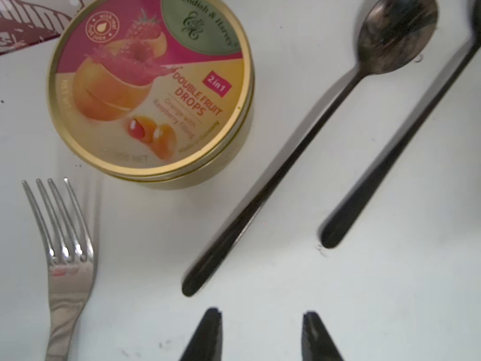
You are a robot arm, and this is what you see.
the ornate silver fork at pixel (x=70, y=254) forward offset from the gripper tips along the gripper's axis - 5.7cm
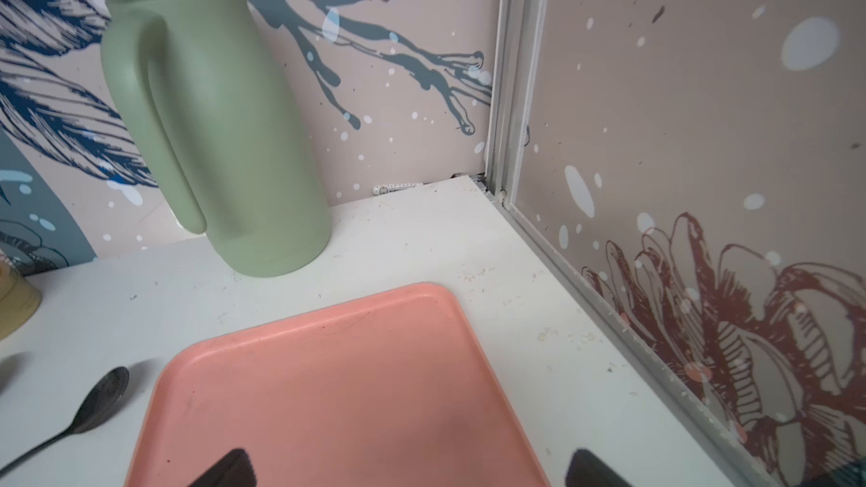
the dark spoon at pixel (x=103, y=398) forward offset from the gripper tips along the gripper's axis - 13.5cm
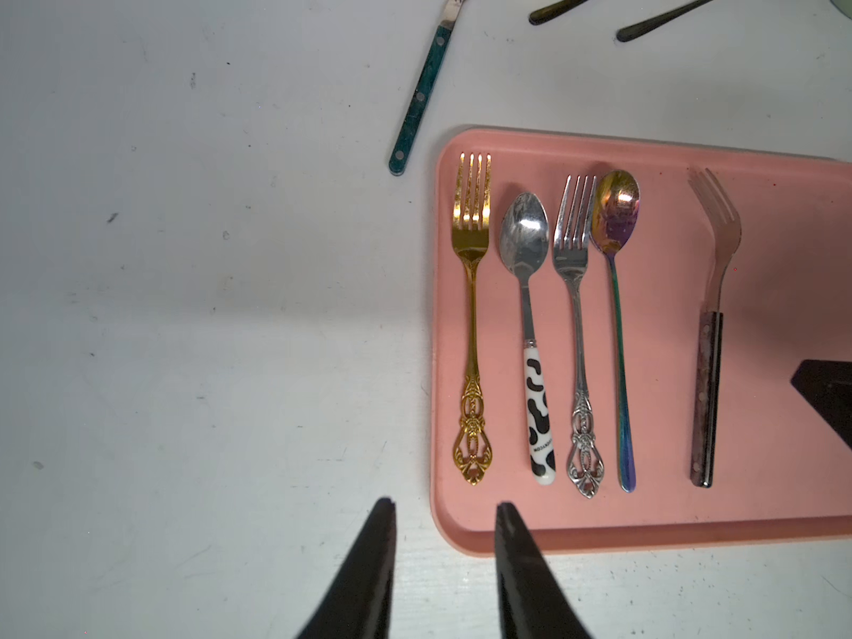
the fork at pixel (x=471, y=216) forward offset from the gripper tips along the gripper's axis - 18.9cm
